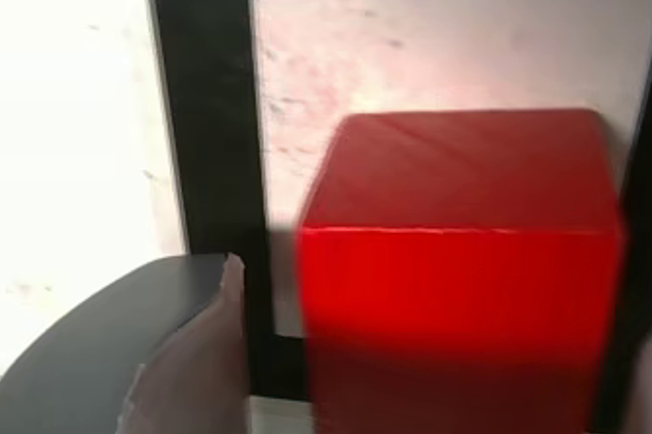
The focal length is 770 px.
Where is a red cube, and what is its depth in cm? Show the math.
Location: (459, 233)
Opposite edges: (301, 287), (615, 287)
Apparent size = 615 − 301 = 314 px
True size ≈ 4.0 cm
Depth = focal length × true size ÷ apparent size = 770 × 4.0 ÷ 314 = 9.8 cm
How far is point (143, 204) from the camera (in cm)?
15.4
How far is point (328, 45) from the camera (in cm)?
12.5
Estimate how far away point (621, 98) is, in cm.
11.8
